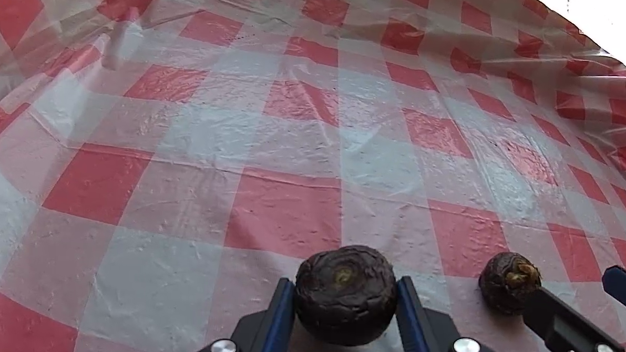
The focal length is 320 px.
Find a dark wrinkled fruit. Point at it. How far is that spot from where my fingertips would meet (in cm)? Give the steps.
Where the fingertips would meet: at (345, 292), depth ≈ 13.1 cm
Dark wrinkled fruit: at (346, 294), depth ≈ 10.9 cm
Forward = object depth - fingertip depth = 10.9 - 13.1 = -2.2 cm
Right of the fingertips ≈ 0.0 cm
Down from the fingertips ≈ -0.5 cm
Straight-line distance = √(forward² + right² + down²) = √((-2.2)² + 0.0² + (-0.5)²) = 2.3 cm
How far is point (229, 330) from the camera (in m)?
0.117
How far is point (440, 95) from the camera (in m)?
0.321
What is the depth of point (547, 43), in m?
0.450
